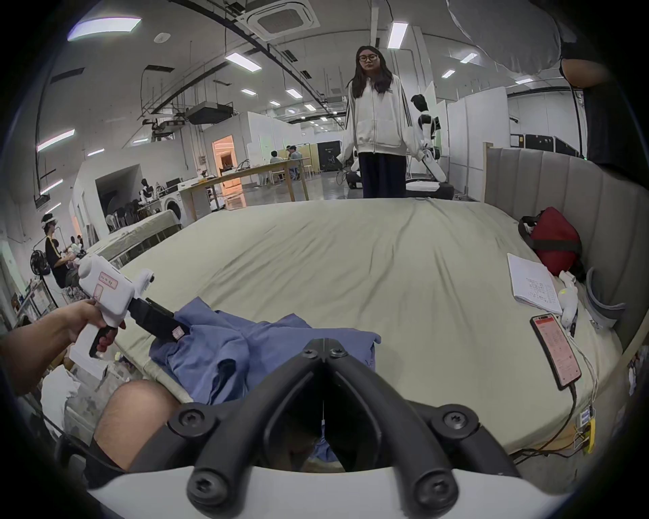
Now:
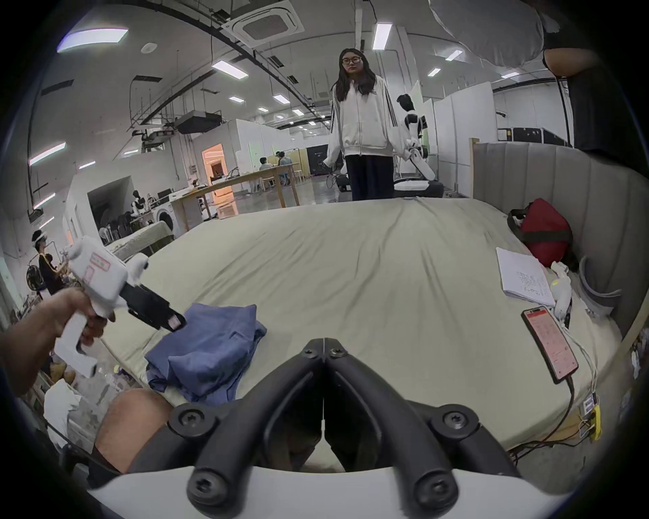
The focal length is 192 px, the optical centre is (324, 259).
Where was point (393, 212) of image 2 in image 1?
[405, 211]
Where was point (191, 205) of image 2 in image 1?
[199, 195]
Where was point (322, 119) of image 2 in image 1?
[334, 115]
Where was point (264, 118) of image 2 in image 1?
[276, 112]
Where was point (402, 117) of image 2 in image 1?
[416, 117]
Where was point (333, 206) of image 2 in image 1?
[345, 203]
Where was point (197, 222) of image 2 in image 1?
[205, 212]
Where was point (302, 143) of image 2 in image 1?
[313, 139]
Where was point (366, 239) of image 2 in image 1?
[379, 237]
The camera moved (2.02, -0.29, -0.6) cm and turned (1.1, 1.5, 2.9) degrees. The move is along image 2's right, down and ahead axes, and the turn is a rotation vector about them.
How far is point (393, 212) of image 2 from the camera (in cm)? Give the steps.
Same point in image 1: (405, 211)
Lens distortion: too large to triangulate
Depth ≈ 80.4 cm
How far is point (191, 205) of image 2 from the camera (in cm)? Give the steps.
Same point in image 1: (199, 195)
Lens distortion: too large to triangulate
Depth ≈ 242.2 cm
